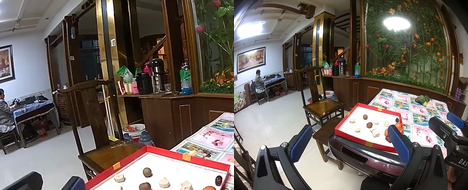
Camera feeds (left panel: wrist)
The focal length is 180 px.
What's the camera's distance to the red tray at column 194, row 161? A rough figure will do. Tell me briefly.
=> About 0.4 m.
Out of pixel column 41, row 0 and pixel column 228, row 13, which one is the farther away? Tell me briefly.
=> I'd go with pixel column 41, row 0.
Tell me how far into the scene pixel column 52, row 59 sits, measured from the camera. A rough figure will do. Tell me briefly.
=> Roughly 5.0 m.
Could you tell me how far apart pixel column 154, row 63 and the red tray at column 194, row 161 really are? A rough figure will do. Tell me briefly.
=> Close to 1.8 m.
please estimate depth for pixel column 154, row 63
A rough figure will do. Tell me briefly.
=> It's roughly 2.1 m from the lens.
